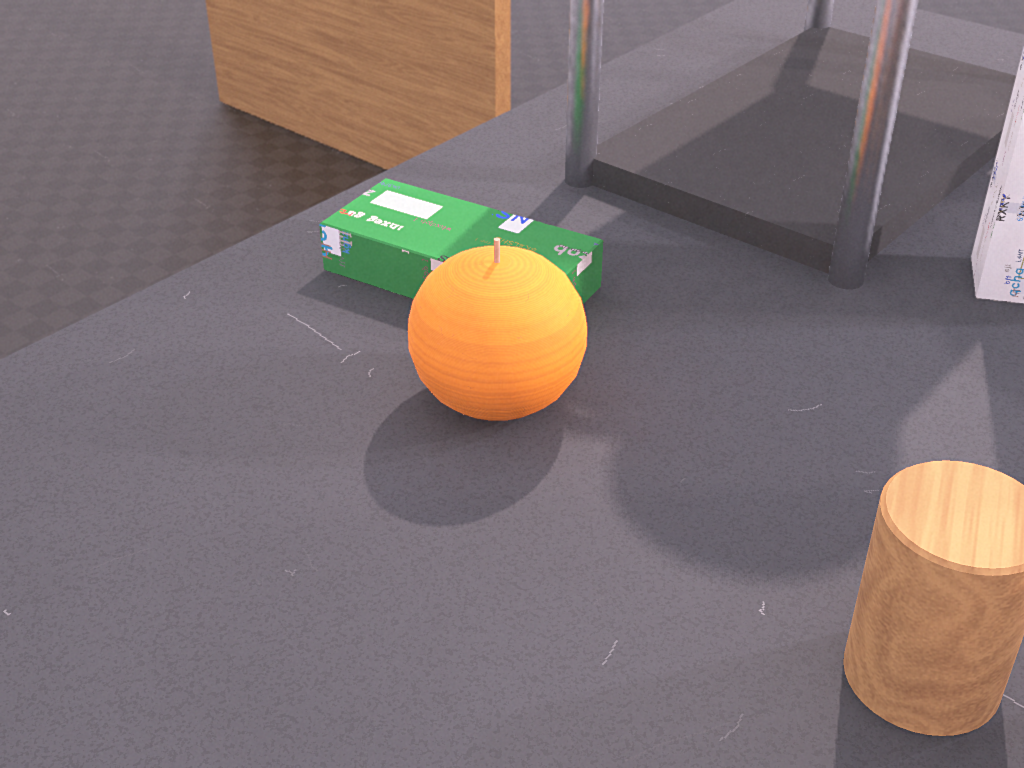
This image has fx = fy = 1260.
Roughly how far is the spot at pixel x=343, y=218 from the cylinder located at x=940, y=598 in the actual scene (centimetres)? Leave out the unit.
35.7

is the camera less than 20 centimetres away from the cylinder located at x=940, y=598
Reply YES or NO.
NO.

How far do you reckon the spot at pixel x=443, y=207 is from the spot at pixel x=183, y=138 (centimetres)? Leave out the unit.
204.5

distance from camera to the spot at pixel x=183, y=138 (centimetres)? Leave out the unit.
253.2

